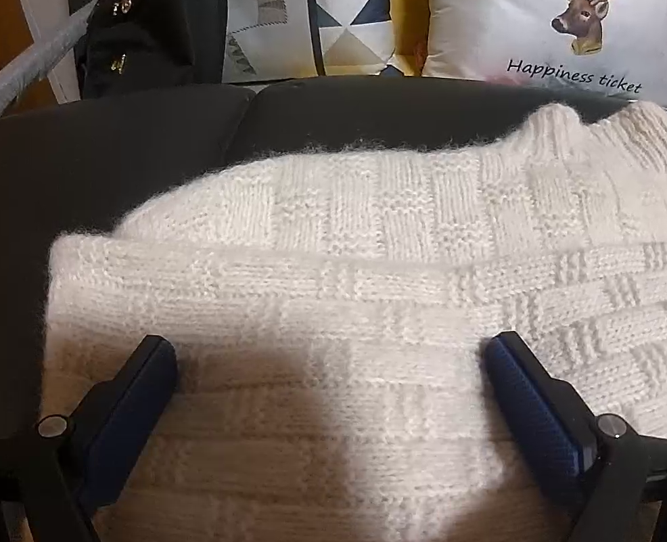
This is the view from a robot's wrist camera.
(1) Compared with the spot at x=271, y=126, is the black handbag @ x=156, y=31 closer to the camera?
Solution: no
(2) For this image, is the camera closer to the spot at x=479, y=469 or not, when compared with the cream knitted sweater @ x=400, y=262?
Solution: yes
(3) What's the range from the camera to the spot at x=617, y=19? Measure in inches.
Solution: About 18.2 inches from the camera.
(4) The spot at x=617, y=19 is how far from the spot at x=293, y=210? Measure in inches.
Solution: approx 26.8 inches
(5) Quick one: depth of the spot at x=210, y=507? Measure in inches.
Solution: Estimated at 3.5 inches.
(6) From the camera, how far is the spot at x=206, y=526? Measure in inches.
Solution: About 3.4 inches from the camera.
